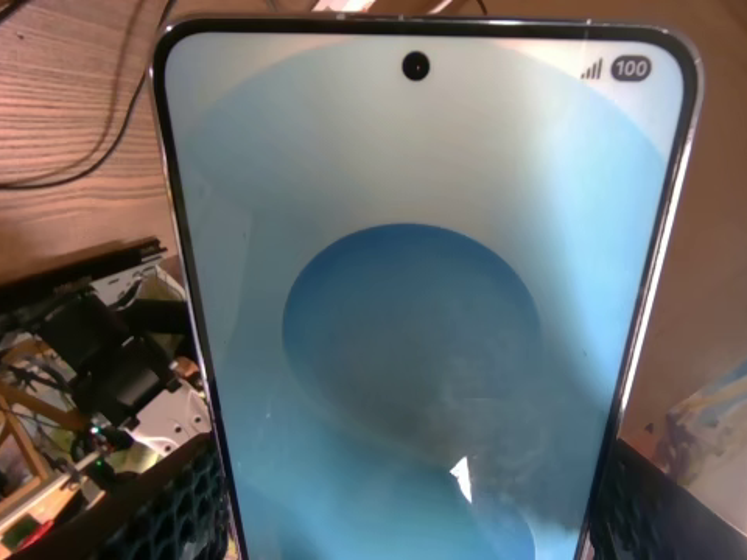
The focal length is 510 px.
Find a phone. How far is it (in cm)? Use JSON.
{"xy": [427, 164], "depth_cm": 6.8}
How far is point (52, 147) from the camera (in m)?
0.35
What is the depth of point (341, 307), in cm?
7.7
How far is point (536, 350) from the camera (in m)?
0.08
